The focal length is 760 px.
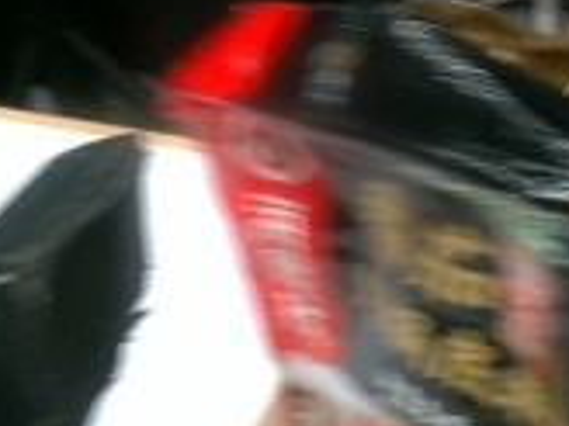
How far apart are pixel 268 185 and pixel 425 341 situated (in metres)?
0.067

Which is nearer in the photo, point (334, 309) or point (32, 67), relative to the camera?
point (334, 309)

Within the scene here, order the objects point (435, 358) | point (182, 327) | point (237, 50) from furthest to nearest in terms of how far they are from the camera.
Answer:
point (182, 327) > point (237, 50) > point (435, 358)

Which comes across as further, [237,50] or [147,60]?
[147,60]

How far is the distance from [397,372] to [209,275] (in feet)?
0.781

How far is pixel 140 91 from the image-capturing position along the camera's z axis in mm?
1711

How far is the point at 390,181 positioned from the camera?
17.8cm

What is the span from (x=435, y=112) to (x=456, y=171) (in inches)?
0.55

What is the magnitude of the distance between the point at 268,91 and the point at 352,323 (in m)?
0.074

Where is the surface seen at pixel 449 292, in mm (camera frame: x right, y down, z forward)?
(38, 18, 175)

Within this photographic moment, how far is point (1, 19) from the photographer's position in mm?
1673

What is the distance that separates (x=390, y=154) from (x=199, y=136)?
0.089 m

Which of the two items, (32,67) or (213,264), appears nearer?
(213,264)

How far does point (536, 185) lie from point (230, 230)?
0.438ft

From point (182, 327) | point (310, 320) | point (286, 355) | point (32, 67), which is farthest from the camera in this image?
point (32, 67)

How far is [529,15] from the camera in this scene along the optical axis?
1.913m

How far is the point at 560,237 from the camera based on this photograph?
132mm

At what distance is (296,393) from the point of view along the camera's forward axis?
27.6 cm

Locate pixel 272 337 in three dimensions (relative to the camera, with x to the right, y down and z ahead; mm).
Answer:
(-4, 43, 269)

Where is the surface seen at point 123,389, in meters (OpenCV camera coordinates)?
(-0.078, 0.086, 0.383)

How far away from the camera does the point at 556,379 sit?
0.154 metres

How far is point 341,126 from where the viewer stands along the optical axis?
0.170 metres

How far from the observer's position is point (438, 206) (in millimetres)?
161
